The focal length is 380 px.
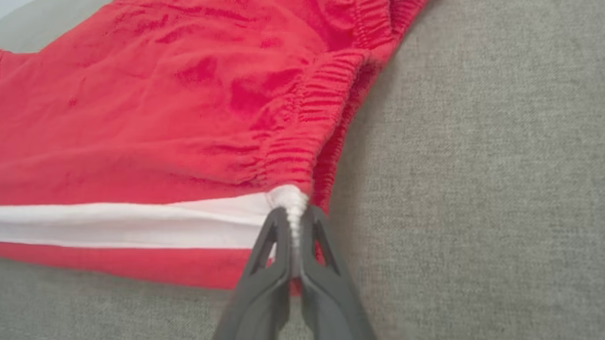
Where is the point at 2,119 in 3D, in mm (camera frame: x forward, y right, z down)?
(258, -202, -34)

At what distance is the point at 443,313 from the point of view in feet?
0.359

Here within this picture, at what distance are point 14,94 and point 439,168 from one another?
0.288 meters

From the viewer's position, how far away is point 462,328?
0.105 m

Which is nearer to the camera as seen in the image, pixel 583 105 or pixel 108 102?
pixel 583 105

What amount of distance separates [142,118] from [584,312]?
0.680 feet

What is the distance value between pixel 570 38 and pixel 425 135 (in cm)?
7.4

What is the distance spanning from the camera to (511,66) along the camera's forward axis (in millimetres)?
158

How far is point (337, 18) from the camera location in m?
0.204

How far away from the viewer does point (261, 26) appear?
22.2 centimetres

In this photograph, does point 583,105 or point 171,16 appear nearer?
point 583,105

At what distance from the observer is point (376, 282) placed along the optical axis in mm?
122

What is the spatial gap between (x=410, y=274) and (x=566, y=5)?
14.3cm

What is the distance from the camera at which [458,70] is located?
165 mm

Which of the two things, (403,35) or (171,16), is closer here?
(403,35)

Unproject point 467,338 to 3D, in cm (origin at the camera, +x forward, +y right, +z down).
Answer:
(10.3, 4.8, 4.9)

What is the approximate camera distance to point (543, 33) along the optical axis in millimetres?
163
